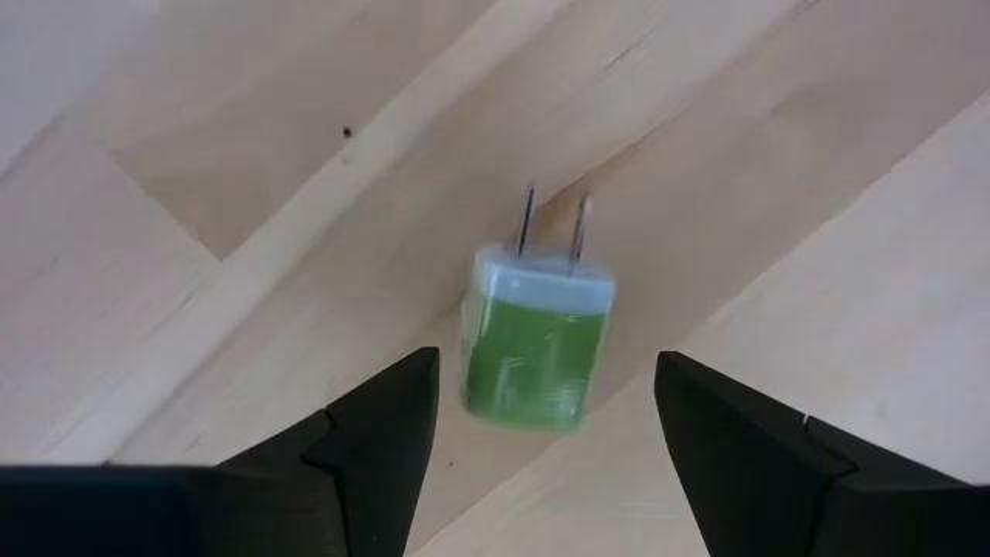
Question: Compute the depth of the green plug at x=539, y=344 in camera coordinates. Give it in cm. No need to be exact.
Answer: Along the camera's viewing axis, the green plug at x=539, y=344 is 11cm out.

